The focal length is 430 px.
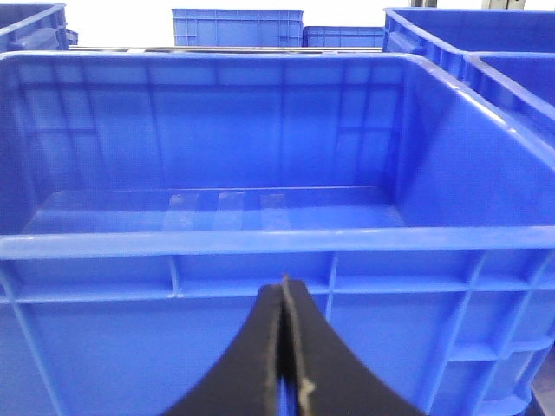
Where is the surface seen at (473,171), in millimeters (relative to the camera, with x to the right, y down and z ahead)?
(150, -20, 325)

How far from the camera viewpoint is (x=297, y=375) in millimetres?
73

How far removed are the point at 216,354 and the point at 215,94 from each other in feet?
1.000

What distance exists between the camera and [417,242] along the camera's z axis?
179mm

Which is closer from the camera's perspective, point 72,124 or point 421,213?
point 421,213

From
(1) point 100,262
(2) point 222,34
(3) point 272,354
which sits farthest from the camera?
(2) point 222,34

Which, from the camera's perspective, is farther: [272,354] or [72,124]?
[72,124]

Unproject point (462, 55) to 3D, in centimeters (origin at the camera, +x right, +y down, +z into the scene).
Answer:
(19.9, -15.1, 45.7)

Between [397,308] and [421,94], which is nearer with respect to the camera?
[397,308]

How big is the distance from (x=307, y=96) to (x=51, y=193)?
31.2 cm

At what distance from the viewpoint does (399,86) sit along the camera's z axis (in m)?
0.462

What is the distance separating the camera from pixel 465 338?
0.221m

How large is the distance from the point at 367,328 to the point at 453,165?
0.198 meters

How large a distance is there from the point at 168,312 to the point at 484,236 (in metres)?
0.143

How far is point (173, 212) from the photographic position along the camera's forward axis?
477 mm

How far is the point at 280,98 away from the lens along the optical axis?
46.1 cm

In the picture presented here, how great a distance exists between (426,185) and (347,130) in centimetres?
11.8

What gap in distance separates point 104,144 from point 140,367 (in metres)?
0.320

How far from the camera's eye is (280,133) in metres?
0.483

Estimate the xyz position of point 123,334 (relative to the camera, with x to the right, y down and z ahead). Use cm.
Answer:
(-7.2, 6.5, 20.4)

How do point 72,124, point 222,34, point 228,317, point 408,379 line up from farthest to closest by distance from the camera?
point 222,34
point 72,124
point 408,379
point 228,317

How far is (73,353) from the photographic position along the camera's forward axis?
0.210 meters

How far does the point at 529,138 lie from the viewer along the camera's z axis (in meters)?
0.271
